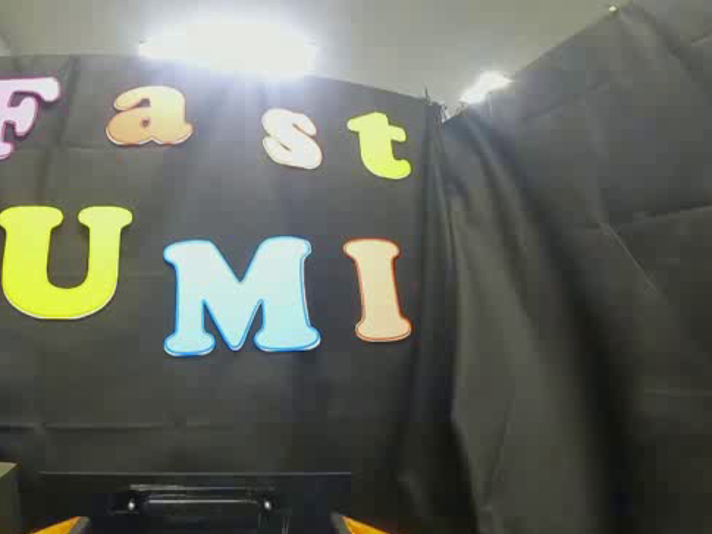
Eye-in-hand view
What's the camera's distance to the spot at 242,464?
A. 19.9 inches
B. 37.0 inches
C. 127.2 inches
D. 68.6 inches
B
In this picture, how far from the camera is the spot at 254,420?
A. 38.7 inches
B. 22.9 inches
A
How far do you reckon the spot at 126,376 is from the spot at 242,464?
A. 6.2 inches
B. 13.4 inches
B
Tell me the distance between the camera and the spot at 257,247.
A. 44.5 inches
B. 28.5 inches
A
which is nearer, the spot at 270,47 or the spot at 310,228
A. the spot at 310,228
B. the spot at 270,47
A
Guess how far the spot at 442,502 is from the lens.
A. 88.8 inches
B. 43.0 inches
B
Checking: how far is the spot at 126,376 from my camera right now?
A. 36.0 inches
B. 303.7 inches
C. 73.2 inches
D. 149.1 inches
A
